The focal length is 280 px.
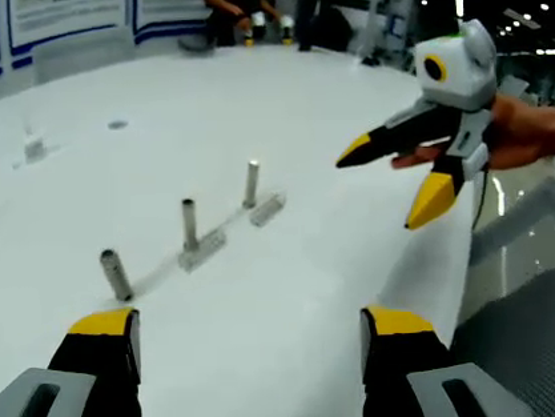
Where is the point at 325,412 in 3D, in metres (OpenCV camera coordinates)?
(0.039, 0.150, 0.166)

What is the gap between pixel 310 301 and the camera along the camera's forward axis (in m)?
0.24

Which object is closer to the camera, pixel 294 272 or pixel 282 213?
pixel 294 272

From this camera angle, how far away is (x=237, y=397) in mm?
168

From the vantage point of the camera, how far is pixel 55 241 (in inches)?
9.15

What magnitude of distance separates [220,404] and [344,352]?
0.10 m

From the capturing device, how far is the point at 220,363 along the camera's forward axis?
0.614 ft

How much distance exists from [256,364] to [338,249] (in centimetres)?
15.1

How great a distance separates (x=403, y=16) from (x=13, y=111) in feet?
11.70

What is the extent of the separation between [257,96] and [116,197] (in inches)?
17.86

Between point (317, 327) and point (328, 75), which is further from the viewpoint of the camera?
point (328, 75)

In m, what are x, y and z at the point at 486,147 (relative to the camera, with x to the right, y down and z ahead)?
(0.165, -0.042, 0.173)

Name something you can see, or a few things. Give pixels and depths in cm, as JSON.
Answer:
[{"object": "table", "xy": [254, 93], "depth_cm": 65.5}]

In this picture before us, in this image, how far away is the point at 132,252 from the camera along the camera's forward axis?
249 mm

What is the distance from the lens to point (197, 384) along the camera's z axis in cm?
17.0

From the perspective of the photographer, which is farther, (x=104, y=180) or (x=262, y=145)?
(x=262, y=145)

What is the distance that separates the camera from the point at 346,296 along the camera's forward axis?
25.2cm

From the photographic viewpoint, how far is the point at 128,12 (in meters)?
1.55
